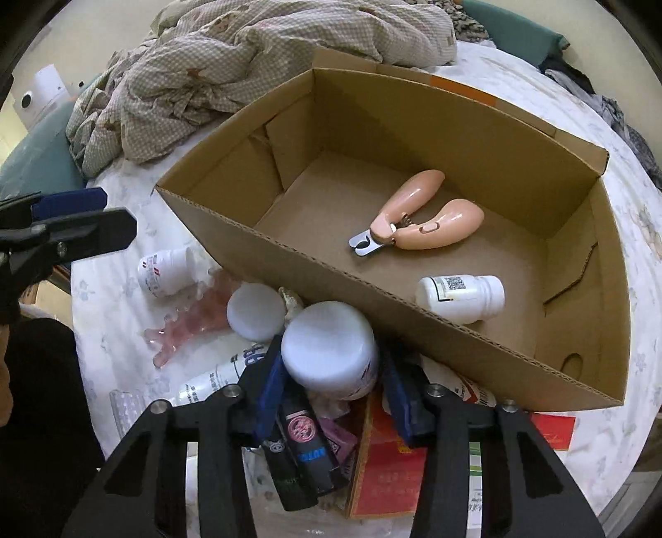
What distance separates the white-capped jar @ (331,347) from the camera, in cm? approx. 9.4 centimeters
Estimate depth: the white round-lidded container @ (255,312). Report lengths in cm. approx. 13.0 centimeters
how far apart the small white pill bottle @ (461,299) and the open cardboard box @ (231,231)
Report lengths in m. approx. 0.134 meters
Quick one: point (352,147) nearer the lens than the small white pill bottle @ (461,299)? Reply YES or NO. NO
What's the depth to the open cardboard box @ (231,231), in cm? approx. 10.7 centimeters
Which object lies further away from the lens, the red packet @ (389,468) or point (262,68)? point (262,68)
